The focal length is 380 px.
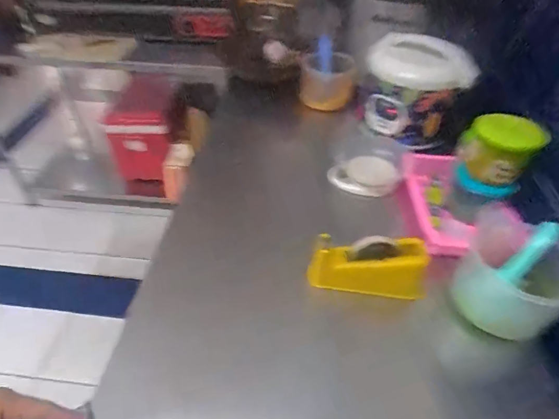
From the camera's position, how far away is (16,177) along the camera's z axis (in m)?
2.095

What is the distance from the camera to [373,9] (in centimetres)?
115.1

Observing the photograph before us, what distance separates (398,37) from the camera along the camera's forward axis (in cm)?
101.6

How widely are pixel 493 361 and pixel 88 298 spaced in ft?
5.188

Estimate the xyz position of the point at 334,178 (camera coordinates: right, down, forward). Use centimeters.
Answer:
(13.7, -7.8, 95.9)

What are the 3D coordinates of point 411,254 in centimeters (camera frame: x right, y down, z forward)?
(22.2, 7.5, 65.0)

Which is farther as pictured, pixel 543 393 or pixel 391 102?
pixel 391 102

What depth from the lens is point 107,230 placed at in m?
1.915

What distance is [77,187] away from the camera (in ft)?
6.660

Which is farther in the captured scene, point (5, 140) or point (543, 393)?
point (5, 140)

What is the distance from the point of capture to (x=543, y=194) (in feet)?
2.411

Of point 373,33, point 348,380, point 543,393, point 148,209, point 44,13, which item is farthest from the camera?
point 148,209

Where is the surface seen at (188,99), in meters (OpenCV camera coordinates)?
(-0.446, -0.538, 1.841)

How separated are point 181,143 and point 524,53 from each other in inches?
55.45

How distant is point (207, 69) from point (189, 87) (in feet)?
0.671

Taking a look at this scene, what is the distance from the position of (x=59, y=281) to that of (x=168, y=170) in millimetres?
730

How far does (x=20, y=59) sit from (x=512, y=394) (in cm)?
194.4

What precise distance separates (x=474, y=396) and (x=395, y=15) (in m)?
1.039

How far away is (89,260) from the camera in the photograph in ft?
5.915

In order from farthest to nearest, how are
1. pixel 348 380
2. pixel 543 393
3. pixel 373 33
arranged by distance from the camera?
pixel 373 33 → pixel 348 380 → pixel 543 393

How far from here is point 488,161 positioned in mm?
754

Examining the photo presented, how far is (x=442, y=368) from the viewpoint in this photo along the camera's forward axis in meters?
0.763

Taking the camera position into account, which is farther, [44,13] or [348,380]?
[44,13]
